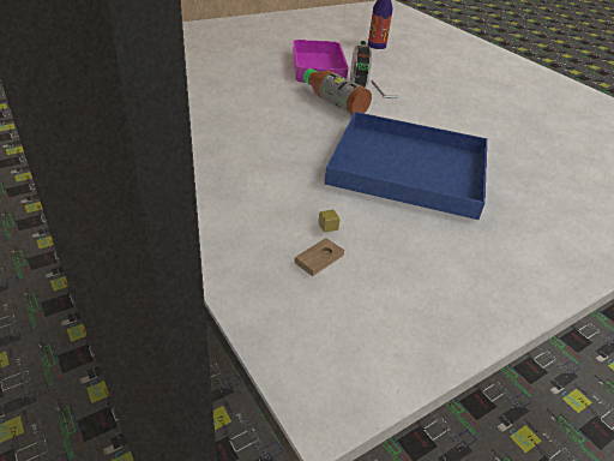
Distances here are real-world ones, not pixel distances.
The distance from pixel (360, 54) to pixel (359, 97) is 131 mm.
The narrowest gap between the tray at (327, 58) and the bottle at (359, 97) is 19 mm.
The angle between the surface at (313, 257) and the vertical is 90°.
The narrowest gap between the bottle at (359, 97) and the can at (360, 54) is 35 mm.
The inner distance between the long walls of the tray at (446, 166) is 201 mm.
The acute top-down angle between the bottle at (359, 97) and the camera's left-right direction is 48°.
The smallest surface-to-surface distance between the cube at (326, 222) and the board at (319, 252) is 21 mm.
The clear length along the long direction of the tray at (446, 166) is 235 mm.
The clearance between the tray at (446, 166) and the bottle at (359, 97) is 27 mm.
